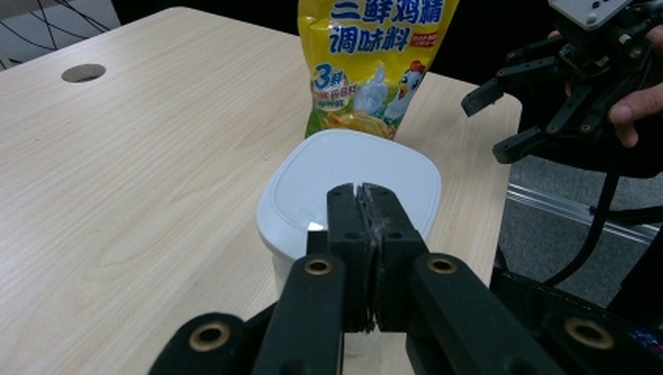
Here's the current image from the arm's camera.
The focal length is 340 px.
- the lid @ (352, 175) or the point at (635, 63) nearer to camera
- the lid @ (352, 175)
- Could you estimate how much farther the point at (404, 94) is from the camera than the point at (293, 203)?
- 15.6 cm
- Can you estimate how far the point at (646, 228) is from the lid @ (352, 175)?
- 148.8 cm
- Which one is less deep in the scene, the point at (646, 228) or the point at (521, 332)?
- the point at (521, 332)
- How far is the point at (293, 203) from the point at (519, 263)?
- 110.8 cm
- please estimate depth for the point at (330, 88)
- 27.8 cm
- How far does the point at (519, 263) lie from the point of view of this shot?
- 104.2 cm
